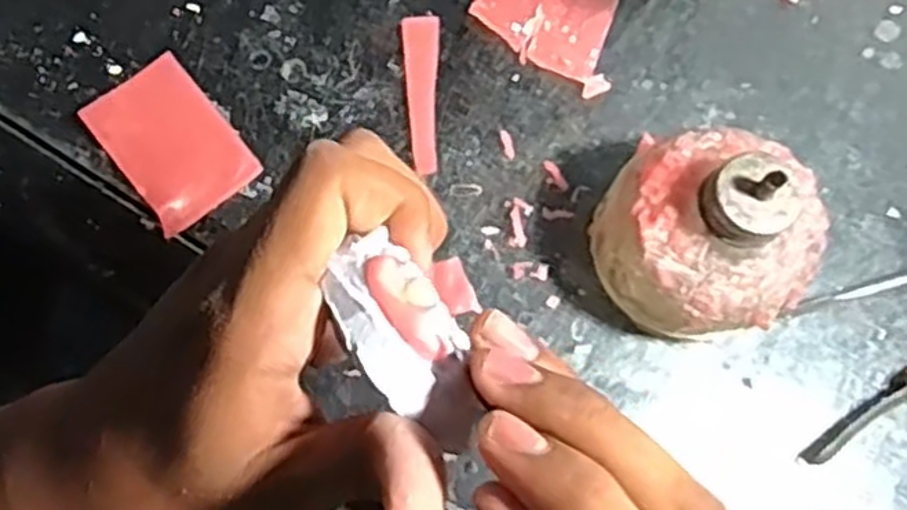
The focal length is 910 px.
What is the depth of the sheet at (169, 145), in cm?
37.2
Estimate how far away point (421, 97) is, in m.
0.37
